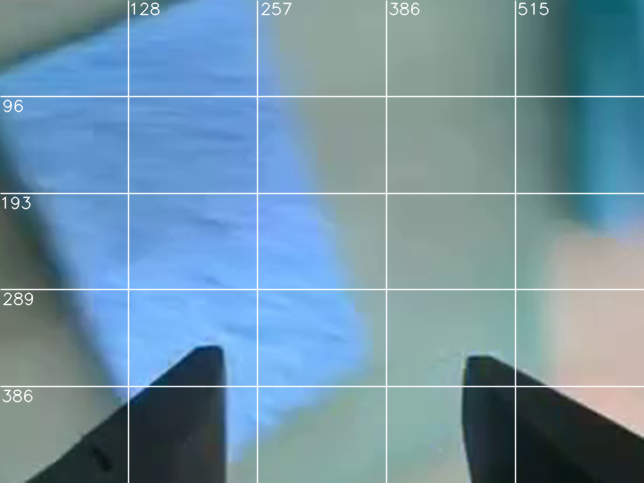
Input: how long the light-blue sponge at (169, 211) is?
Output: 0.099 m
